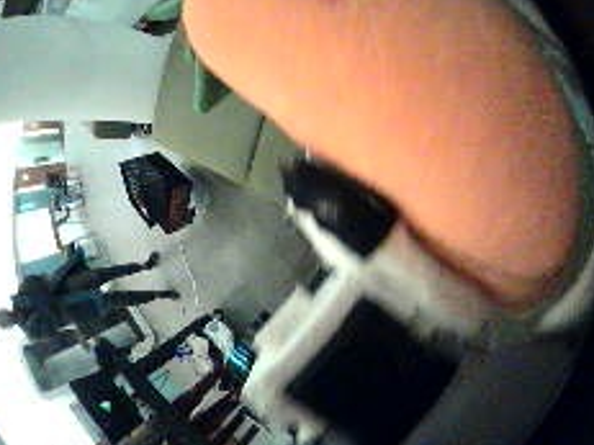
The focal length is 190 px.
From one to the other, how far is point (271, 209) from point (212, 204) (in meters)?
0.449

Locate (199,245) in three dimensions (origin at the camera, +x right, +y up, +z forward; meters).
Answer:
(-0.737, -0.186, 1.343)

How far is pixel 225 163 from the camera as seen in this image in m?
0.548

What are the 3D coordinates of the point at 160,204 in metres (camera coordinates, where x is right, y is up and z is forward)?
(-0.703, 0.091, 0.840)

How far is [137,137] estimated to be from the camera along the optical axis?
139.2cm

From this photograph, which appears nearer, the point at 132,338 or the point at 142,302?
the point at 142,302

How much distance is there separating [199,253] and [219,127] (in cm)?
113.1

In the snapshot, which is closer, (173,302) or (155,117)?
(155,117)

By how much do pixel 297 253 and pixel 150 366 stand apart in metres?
1.122

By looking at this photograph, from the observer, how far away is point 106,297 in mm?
954

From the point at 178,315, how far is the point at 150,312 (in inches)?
36.92

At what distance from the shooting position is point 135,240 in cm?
182.5

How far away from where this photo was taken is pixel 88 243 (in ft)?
9.527

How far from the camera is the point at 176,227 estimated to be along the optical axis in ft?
3.379

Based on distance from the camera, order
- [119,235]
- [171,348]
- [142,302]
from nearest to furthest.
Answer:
[171,348], [142,302], [119,235]

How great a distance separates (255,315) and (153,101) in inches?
61.45

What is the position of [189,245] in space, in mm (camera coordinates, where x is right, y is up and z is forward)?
(-860, -197, 1391)

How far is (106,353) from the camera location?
62.0cm

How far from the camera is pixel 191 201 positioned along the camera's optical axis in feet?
4.166

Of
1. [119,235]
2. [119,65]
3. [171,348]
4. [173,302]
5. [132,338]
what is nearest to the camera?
[119,65]

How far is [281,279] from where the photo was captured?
114.1 cm

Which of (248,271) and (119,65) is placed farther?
(248,271)

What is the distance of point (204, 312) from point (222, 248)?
0.786 m
